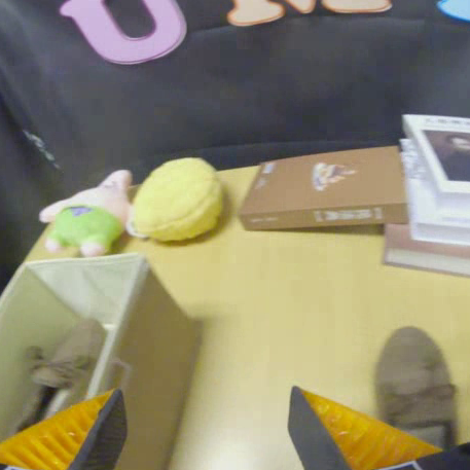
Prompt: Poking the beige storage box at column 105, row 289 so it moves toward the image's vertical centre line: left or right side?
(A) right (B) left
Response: (B)

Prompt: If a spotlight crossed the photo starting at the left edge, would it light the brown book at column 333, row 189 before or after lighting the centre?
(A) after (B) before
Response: (A)

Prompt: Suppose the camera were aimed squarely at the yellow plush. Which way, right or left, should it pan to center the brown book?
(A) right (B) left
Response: (A)

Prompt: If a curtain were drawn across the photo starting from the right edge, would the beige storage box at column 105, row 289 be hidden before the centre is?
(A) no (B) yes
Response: (A)

